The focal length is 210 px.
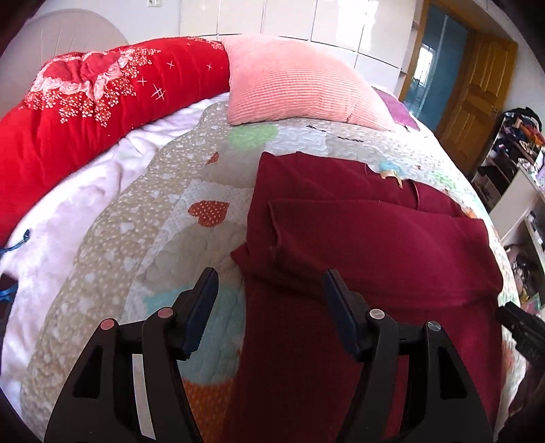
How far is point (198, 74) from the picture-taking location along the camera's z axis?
38.9 centimetres

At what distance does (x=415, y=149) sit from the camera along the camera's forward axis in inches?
16.60

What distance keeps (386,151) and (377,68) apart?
1.72m

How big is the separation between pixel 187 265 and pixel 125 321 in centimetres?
8.1

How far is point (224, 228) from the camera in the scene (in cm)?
21.5

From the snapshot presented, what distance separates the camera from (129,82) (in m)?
0.26

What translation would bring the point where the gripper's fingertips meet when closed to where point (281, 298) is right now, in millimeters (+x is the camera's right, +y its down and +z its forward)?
(10, 24, 25)

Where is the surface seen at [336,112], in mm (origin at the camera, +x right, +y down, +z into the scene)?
(144, -240, 395)

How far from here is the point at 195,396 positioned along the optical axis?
0.11 m

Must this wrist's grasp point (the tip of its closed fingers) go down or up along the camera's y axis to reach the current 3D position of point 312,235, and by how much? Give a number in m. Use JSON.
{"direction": "up", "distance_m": 0.024}

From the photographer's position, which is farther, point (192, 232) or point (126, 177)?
point (126, 177)

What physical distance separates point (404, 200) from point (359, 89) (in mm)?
290

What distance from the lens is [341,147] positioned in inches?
13.52

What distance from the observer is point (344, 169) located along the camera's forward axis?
27.8 centimetres

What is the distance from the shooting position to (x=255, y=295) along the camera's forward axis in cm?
15.7

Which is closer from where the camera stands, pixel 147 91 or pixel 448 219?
pixel 448 219

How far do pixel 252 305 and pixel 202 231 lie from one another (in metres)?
0.10

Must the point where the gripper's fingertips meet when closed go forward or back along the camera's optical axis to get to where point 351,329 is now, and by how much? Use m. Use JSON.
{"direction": "back", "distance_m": 0.059}

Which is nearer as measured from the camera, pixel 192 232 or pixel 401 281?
pixel 401 281

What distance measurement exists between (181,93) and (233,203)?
0.34 metres

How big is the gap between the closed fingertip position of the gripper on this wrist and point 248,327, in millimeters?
47

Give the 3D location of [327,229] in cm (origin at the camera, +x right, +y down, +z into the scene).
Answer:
(5.2, 0.6, 18.5)

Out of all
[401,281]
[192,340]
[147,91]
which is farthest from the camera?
[147,91]

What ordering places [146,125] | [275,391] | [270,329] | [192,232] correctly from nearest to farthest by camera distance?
[275,391] < [270,329] < [192,232] < [146,125]

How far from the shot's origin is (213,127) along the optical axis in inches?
13.92

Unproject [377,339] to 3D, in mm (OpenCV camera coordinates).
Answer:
(39, 42, 60)

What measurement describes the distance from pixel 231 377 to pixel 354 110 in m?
0.51
